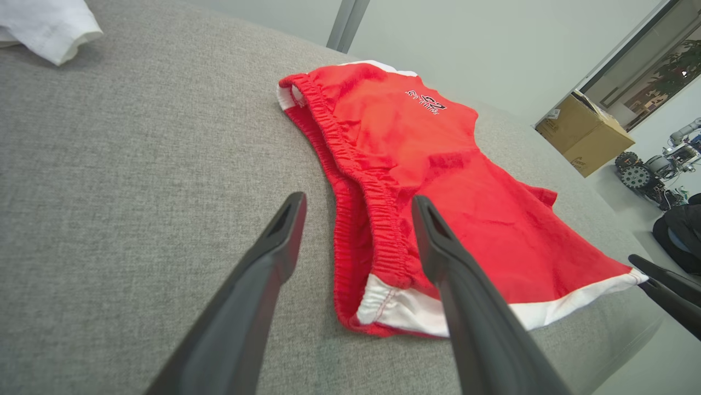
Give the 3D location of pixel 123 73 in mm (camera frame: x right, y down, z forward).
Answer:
(-155, -79, 176)

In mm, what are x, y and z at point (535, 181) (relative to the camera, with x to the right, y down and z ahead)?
(256, -11, 361)

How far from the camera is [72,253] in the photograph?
108mm

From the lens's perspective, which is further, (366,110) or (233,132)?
(366,110)

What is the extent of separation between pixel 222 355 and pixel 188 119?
16.4 centimetres

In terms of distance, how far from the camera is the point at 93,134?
0.463ft

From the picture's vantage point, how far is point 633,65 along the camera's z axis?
3401mm

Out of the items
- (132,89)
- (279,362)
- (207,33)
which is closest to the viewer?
(279,362)

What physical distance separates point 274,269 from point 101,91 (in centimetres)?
17.9

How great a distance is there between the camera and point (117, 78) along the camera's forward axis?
0.561ft

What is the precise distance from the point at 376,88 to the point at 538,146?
379 millimetres

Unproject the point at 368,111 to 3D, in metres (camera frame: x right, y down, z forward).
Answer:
(0.017, -0.069, 0.239)

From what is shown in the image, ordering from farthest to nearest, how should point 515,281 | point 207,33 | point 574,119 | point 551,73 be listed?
point 574,119 > point 551,73 > point 207,33 > point 515,281

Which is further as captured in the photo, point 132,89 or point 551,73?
point 551,73

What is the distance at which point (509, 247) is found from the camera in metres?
0.237

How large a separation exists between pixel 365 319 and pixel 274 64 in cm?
24.7

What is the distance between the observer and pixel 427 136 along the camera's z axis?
27.9cm

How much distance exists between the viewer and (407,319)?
143 millimetres

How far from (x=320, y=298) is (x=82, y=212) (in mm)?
121

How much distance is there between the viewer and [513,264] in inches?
8.87

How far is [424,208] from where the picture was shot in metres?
0.095

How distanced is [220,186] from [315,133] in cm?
8.3

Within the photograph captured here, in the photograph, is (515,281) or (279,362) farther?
(515,281)
